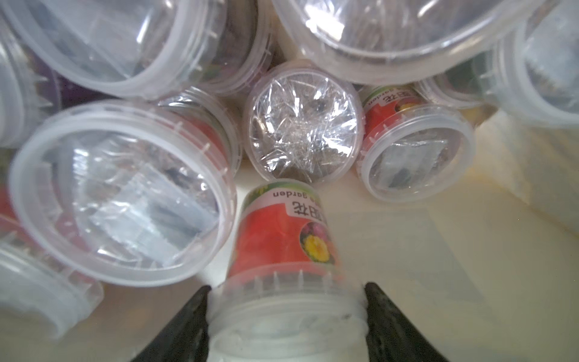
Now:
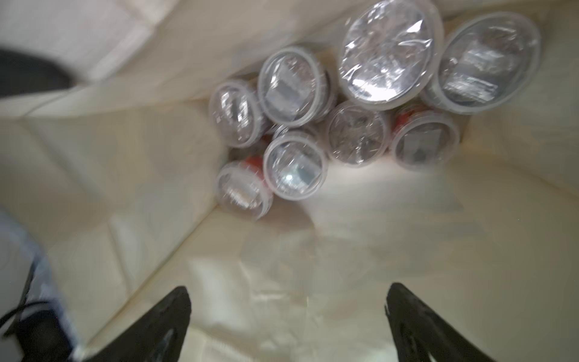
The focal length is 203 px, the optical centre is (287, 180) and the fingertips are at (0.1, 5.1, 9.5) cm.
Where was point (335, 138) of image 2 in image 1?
[265, 136]
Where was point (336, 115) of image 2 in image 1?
[268, 88]
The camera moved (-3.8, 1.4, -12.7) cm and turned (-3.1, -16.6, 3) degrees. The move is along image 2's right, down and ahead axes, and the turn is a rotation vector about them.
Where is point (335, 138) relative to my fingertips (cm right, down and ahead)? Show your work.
Same point in image 1: (265, 136)
Lens distortion: small, but non-square pixels can throw off triangulation
Estimated depth ≈ 26.0 cm
Right of the camera ≈ 6.2 cm
Down from the camera ≈ -5.0 cm
From the fingertips = (right, down, depth) − fingertips = (6.2, -5.0, 26.0) − (0.1, 5.1, 9.5) = (6.1, -10.1, 16.5) cm
Would closing now pinch that exact spot? no
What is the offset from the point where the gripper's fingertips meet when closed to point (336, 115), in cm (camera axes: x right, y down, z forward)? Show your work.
Same point in image 1: (268, 88)
Lens distortion: small
Without the rotation = (268, 88) rotated by (3.1, 16.6, -3) degrees = (322, 73)
Disparity in y = 73 − 115 = -42 px
Pixels from centre = 73 − 180 = -107 px
Depth = (focal length × move down − pixels from centre × move ahead) / disparity = (203 × 1.4 − (-107) × (-12.7)) / (-42) = (284.2 − 1358.9) / (-42) = -1074.7 / (-42) = 25.6 cm
Right of the camera ≈ 6.2 cm
Down from the camera ≈ -7.7 cm
From the fingertips = (right, down, depth) − fingertips = (6.2, -7.7, 25.6) − (0.1, 5.1, 9.5) = (6.1, -12.8, 16.1) cm
Would closing now pinch that exact spot? no
